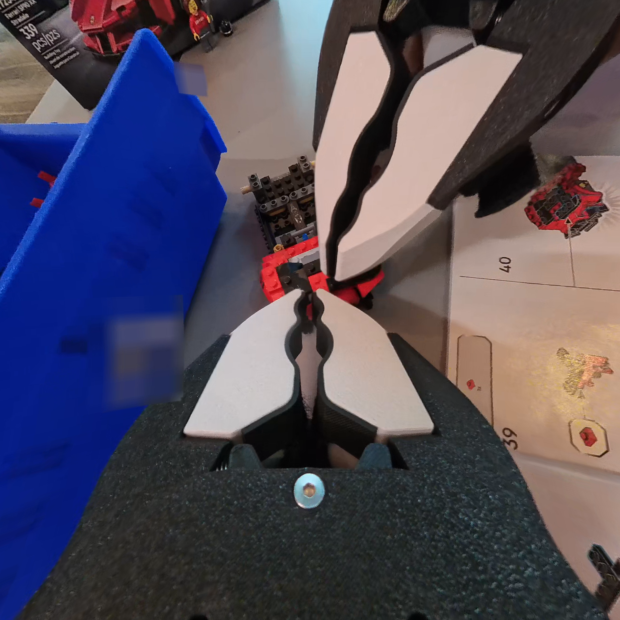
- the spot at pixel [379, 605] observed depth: 37 mm
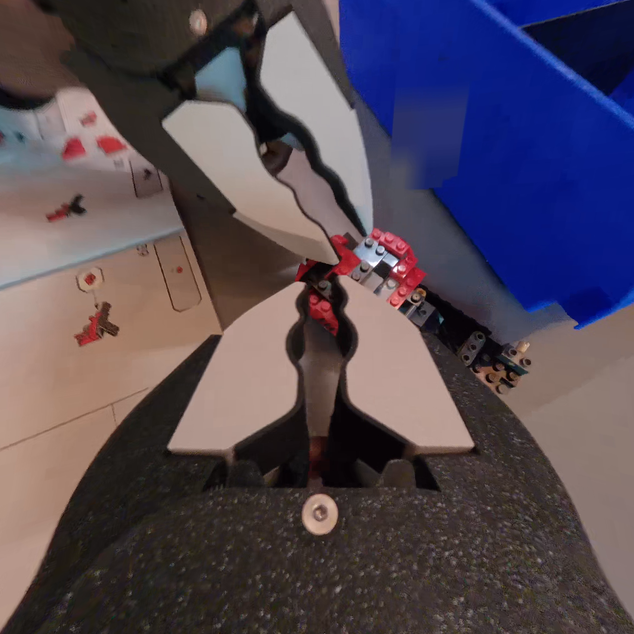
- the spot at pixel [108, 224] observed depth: 195 mm
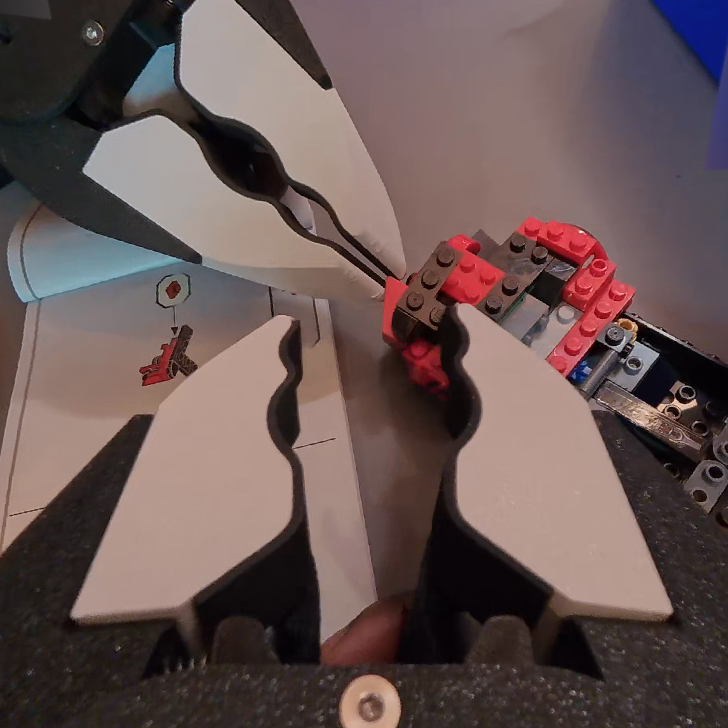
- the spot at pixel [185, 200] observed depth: 145 mm
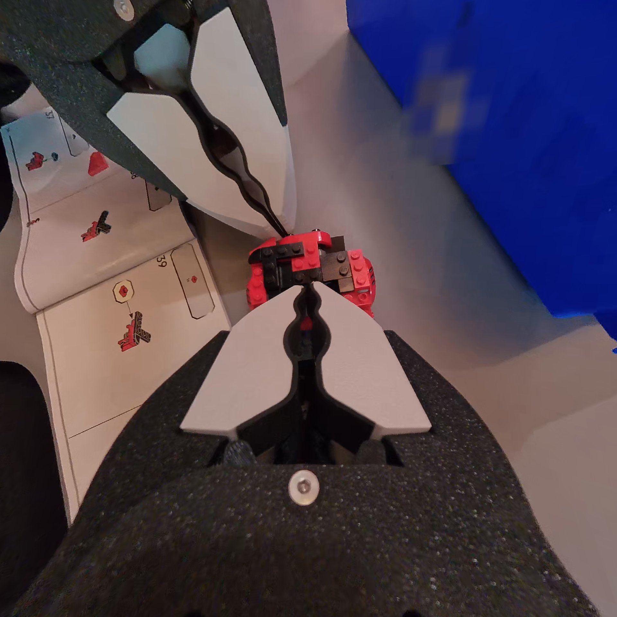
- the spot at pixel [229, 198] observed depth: 132 mm
